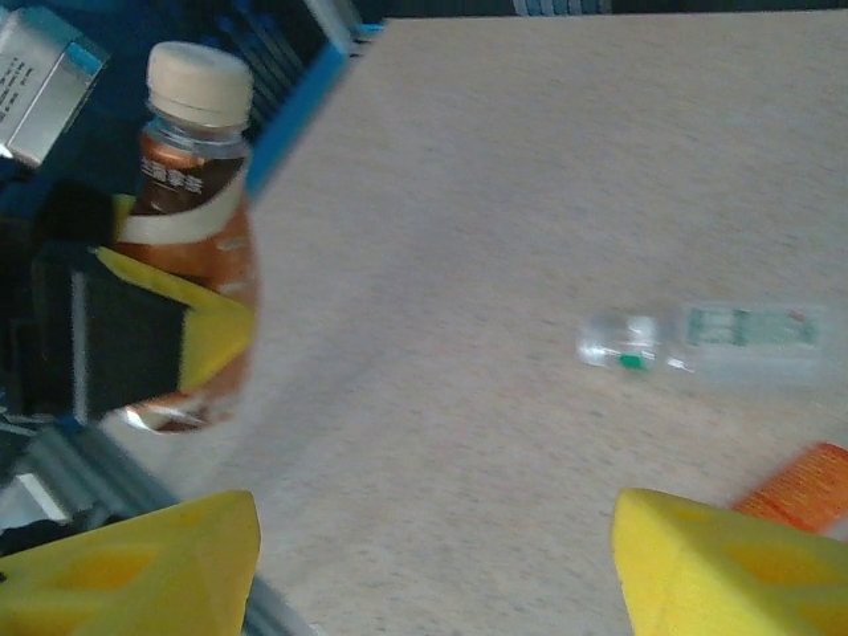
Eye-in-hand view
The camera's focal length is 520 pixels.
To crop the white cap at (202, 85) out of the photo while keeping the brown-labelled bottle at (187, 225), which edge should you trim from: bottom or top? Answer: top
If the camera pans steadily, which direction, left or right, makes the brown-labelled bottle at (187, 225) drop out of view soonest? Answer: right
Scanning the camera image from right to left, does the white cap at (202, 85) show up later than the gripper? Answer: yes
